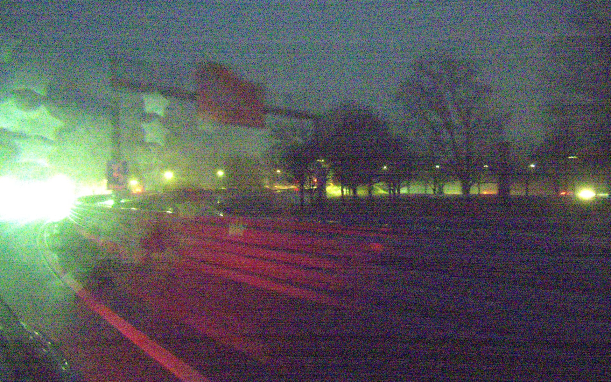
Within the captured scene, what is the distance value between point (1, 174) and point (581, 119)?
169 ft

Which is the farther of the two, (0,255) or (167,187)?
(167,187)

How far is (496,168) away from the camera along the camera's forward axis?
2646 centimetres

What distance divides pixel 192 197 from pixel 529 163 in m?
55.0

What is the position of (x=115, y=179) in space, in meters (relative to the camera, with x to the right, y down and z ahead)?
(-7.83, -0.45, 13.40)

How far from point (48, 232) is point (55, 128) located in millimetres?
4289

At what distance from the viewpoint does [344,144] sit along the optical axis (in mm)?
27230

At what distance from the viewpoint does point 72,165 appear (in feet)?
42.0

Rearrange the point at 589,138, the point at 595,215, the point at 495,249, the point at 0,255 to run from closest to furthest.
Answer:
the point at 495,249 < the point at 0,255 < the point at 589,138 < the point at 595,215

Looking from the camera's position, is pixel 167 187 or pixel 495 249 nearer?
pixel 495 249

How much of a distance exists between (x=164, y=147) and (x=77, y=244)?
5.91m

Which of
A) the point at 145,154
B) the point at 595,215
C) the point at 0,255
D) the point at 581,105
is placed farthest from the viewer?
the point at 595,215

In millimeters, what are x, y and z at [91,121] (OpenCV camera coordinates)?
(-8419, -2664, 12768)

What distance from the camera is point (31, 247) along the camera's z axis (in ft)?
31.3

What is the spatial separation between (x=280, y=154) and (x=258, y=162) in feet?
9.33

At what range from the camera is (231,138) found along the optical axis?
1709 centimetres

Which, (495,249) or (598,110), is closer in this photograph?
(495,249)

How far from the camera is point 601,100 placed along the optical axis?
1658cm

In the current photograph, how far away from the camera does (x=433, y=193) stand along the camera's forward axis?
67.1m

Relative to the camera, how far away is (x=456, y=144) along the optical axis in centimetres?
3899

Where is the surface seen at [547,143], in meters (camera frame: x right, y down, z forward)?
(16.70, -3.08, 21.51)

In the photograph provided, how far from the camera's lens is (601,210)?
3109cm

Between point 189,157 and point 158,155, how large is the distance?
2.36 metres
